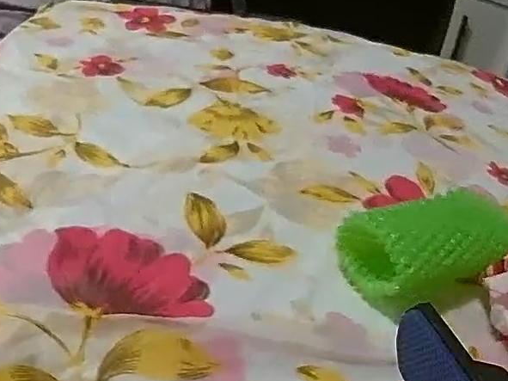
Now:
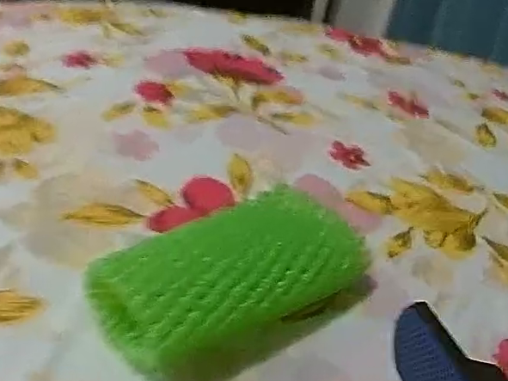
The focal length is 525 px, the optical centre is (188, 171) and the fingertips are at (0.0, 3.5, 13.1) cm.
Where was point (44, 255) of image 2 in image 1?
[290, 218]
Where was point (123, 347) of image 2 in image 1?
[366, 287]
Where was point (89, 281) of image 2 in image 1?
[341, 236]
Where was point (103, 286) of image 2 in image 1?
[366, 236]
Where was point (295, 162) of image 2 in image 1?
[463, 173]
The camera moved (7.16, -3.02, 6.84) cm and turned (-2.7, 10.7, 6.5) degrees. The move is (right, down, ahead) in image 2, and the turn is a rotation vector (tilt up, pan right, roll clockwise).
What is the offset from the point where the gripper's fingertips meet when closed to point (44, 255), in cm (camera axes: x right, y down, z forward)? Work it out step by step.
Same point in image 1: (290, 218)
Lens distortion: small
Without the rotation = (290, 218) rotated by (2.7, -10.7, -6.5) degrees = (194, 186)
Shift in x = 194 − 44 = 150 px
Pixels from centre = 194 − 188 = 6 px
Depth = (focal length × move right − pixels from centre × move ahead) ÷ shift = (525 × 7.16 − 6 × 6.84) ÷ 150 = (3759 − 41.04) ÷ 150 = 3717.96 ÷ 150 = 24.8 cm
Right of the camera ≈ -7.1 cm
Down from the camera ≈ 4.1 cm
Offset = (right, down, depth) − fingertips = (-7.1, 4.1, 24.8) − (0.0, 3.5, 13.1) = (-7.1, 0.6, 11.7) cm
Would the fingertips close on that exact spot? no
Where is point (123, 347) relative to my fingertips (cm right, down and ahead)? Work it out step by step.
Same point in image 1: (366, 287)
Lens distortion: too large to triangulate
Depth ≈ 18.8 cm
Right of the camera ≈ -2.4 cm
Down from the camera ≈ 6.6 cm
Offset = (right, down, depth) − fingertips = (-2.4, 6.6, 18.8) − (0.0, 3.5, 13.1) = (-2.4, 3.1, 5.7) cm
Would the fingertips close on that exact spot? no
